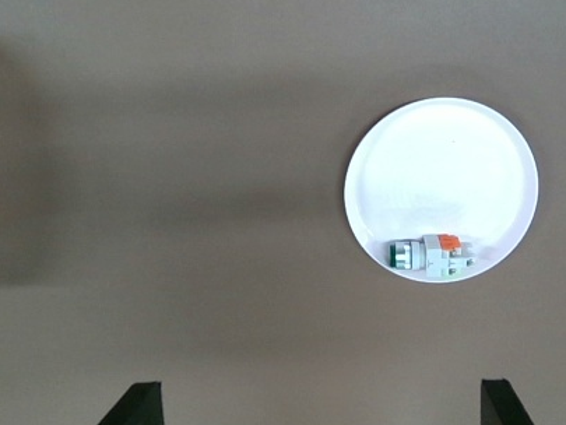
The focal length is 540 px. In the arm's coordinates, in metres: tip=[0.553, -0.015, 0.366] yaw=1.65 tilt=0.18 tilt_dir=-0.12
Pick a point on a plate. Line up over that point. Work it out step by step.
Plate: at (443, 167)
Going straight down, the gripper lands at: (355, 149)
Error right in the image ≈ 0.085 m
Error up in the image ≈ -0.023 m
Image right, in the arm's axes = (cos(yaw), sin(yaw)) = (cos(1.65), sin(1.65)) = (-0.079, 0.997)
Image up, in the arm's axes = (-sin(yaw), cos(yaw)) = (-0.997, -0.079)
Move = error right × image right + error up × image up = 0.085 × (-0.079, 0.997) + (-0.023) × (-0.997, -0.079) = (0.016, 0.087) m
Target = tip + move = (0.553, -0.015) + (0.016, 0.087) = (0.569, 0.072) m
Distance to move = √(0.016² + 0.087²) = 0.088 m
Already lined up (within 0.02 m)? 0.088 ≥ 0.02, so no
